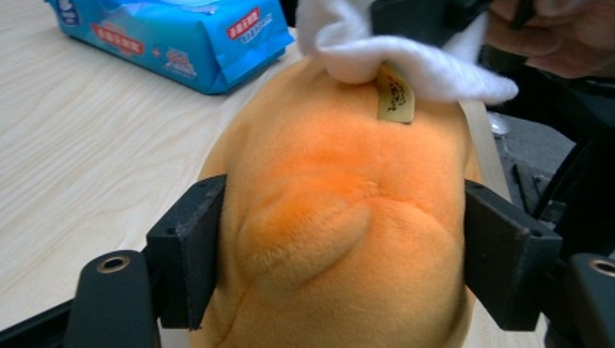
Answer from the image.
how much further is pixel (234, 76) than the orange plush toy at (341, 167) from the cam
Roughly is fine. 196 millimetres.
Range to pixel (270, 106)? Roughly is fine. 87 millimetres.
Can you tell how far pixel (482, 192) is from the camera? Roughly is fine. 84 millimetres.
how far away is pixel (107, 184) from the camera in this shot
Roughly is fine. 195 millimetres.
